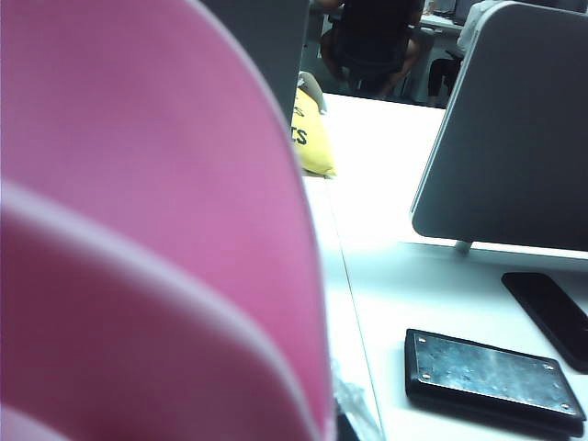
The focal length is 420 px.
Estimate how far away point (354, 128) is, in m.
1.026
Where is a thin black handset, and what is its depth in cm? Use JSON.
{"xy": [551, 318], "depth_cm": 53.5}
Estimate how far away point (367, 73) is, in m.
2.820
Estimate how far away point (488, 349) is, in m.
0.452
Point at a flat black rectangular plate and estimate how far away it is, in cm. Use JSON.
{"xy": [491, 378], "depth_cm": 42.2}
